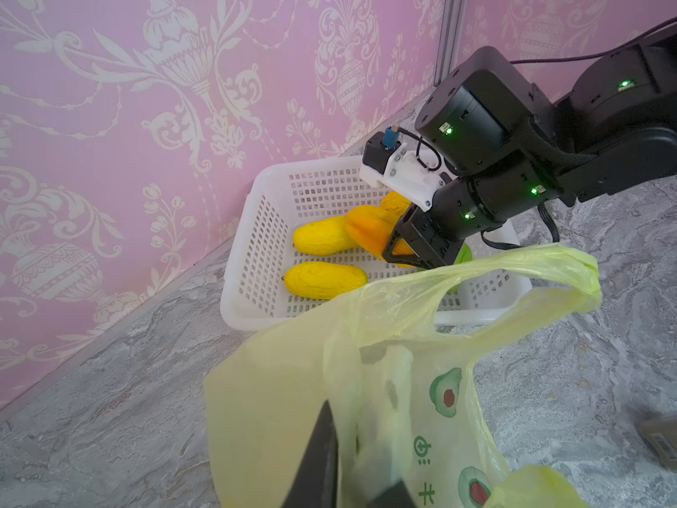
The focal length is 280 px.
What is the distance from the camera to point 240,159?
488mm

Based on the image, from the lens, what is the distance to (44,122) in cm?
31.4

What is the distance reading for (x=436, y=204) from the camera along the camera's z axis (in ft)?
0.960

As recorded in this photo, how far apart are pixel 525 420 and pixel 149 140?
1.870ft

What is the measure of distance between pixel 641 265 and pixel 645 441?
23.0 centimetres

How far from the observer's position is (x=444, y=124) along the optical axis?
0.692 feet

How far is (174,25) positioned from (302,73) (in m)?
0.201

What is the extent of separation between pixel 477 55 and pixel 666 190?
0.530 meters

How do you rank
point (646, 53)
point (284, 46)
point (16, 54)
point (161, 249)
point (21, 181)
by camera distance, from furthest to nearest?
point (161, 249)
point (284, 46)
point (21, 181)
point (16, 54)
point (646, 53)

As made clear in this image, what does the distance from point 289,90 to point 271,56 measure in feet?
0.189

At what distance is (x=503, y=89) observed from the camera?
188 mm

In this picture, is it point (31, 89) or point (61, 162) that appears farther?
point (61, 162)

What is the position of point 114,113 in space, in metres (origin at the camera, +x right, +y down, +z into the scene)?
(-0.269, -0.158, 0.348)

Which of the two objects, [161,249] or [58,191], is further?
[161,249]

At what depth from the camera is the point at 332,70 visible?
1.717ft

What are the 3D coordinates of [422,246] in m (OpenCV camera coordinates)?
(0.088, -0.008, 0.296)

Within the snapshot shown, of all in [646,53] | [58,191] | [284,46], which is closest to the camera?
[646,53]

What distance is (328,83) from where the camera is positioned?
532mm

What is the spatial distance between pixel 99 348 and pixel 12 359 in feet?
0.312

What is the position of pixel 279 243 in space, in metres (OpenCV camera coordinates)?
(-0.095, -0.017, 0.465)

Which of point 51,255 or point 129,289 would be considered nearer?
point 51,255

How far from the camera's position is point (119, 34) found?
31.5 cm

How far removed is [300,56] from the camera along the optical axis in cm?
46.8
